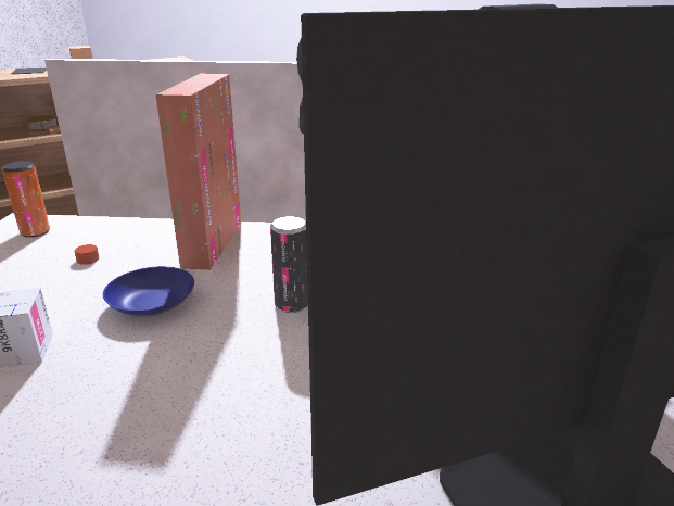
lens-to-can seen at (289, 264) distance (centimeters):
78.2
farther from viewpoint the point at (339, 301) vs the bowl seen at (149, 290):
bowl seen at (149, 290)
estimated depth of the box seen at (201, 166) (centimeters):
86.9
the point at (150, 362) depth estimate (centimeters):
71.8
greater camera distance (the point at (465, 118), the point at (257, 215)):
point at (257, 215)
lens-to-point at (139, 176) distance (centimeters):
137.8
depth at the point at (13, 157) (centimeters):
193.6
